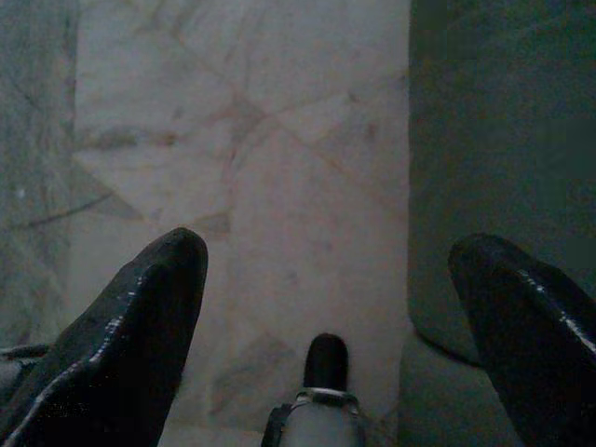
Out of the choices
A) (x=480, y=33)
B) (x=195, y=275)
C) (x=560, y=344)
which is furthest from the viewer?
(x=480, y=33)

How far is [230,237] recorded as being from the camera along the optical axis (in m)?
0.709

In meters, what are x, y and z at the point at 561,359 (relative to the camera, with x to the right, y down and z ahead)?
(0.044, 0.023, 0.064)

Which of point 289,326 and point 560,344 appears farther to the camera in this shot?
point 289,326

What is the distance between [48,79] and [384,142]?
27.02 inches

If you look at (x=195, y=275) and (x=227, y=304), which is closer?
(x=195, y=275)

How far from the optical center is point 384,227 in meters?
0.686

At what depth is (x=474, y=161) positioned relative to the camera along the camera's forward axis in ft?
1.049

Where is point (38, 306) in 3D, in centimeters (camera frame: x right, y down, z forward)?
(-51.4, 17.0, 74.8)

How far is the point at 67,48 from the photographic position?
0.772 meters

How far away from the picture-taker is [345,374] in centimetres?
66.7

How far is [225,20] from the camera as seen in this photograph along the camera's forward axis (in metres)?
0.737

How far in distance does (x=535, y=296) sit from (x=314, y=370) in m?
0.618

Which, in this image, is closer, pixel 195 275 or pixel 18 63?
pixel 195 275

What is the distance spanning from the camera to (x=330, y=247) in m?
0.689

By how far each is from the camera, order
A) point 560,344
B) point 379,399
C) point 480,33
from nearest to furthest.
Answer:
point 560,344
point 480,33
point 379,399

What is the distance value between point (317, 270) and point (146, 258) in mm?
619

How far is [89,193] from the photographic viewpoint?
2.445ft

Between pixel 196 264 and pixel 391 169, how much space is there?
63.5 centimetres

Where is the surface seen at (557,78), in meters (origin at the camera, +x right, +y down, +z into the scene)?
(0.205, -0.113, 0.301)

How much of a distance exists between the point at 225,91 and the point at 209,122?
0.067 meters

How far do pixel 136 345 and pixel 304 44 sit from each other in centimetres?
74.9

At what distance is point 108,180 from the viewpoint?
0.742 m
